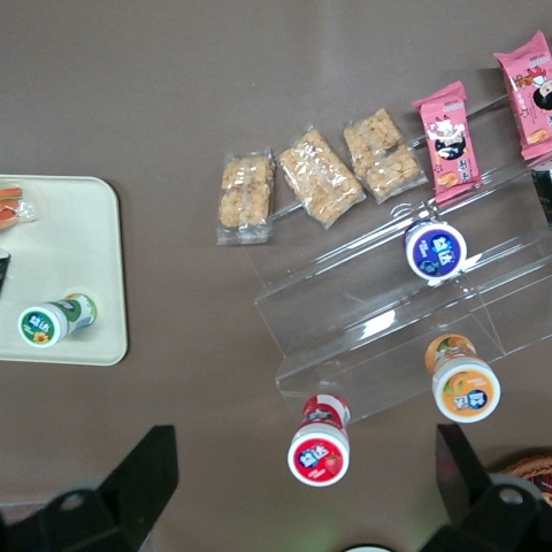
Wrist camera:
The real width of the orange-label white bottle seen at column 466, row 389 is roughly 0.05 m.
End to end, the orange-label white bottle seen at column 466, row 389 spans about 0.09 m.
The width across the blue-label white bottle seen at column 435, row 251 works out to 0.05 m.
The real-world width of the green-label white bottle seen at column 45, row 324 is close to 0.05 m.
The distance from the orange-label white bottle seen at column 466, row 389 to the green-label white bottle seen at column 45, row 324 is 0.50 m.
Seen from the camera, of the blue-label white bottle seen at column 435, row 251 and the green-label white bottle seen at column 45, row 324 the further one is the green-label white bottle.
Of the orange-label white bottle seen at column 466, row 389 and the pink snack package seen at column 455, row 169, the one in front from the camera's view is the orange-label white bottle.
